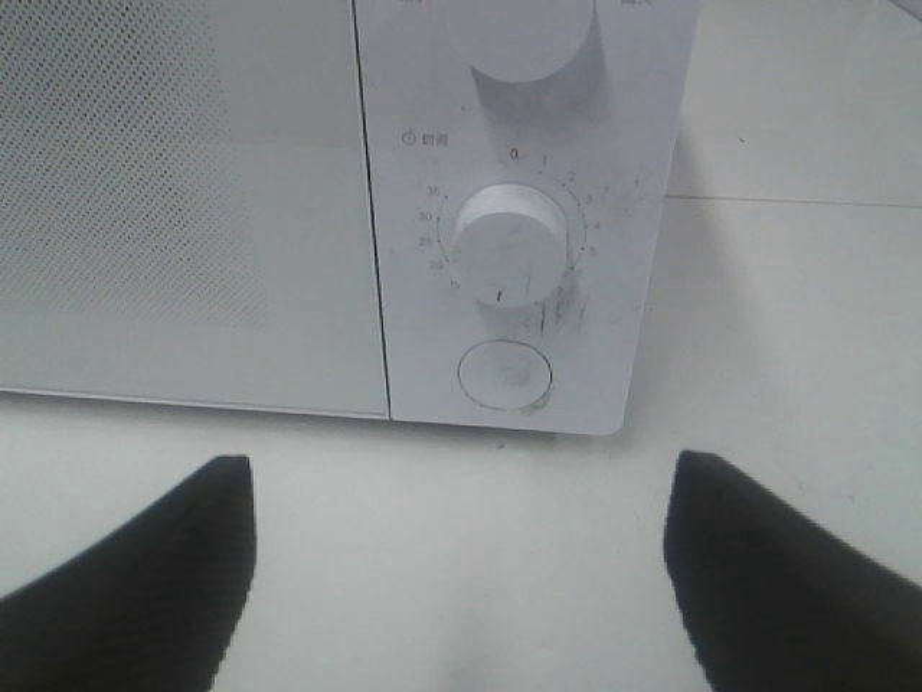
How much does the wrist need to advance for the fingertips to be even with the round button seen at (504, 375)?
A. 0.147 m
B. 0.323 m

A

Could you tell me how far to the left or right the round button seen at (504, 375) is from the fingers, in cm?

right 2.0 cm

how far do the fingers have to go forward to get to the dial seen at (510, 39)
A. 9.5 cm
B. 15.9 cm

A

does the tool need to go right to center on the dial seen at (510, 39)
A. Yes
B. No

A

